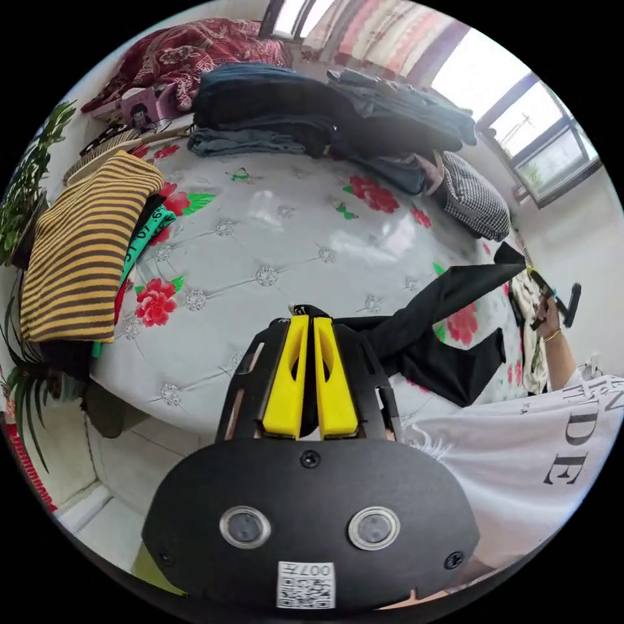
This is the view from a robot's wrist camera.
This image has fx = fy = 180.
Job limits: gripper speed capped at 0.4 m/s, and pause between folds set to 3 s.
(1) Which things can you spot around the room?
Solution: Clothes, floral covering, plants, window, curtain, gripper, person
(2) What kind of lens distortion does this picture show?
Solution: Circular fisheye distortion
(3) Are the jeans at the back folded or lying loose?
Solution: Folded and stacked
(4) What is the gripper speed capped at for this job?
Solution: The gripper speed is capped at 0.4 m/s.
(5) Given the spot at pixel (x=322, y=260) and the spot at pixel (x=327, y=173), return the one farther from the camera.
Solution: The spot at pixel (x=327, y=173)
(6) What depth would a depth sensor at the camera report for the point @ (x=292, y=240) (cm)?
Solution: Around 28.6 cm
